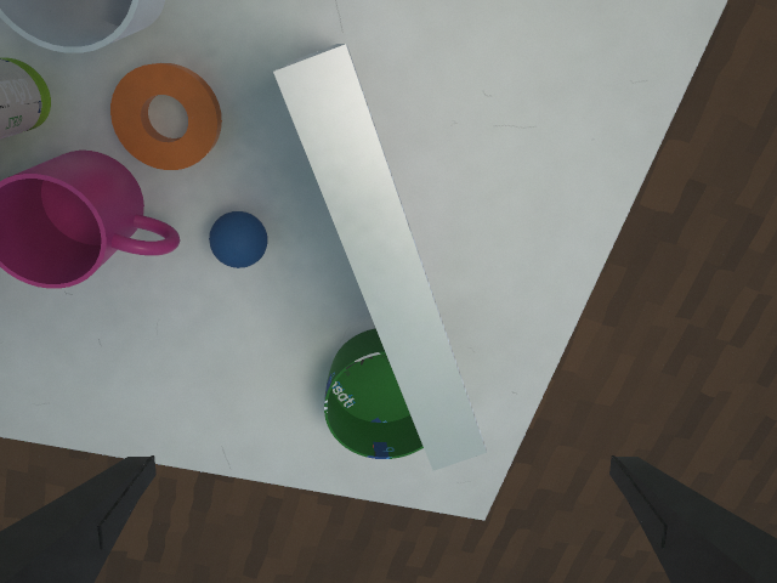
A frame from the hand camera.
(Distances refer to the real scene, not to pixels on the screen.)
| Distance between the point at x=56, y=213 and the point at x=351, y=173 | 0.30 m |
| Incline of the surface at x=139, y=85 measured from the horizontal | 0 deg |
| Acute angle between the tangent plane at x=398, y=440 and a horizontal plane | 86 deg |
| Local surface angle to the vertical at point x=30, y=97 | 0 deg |
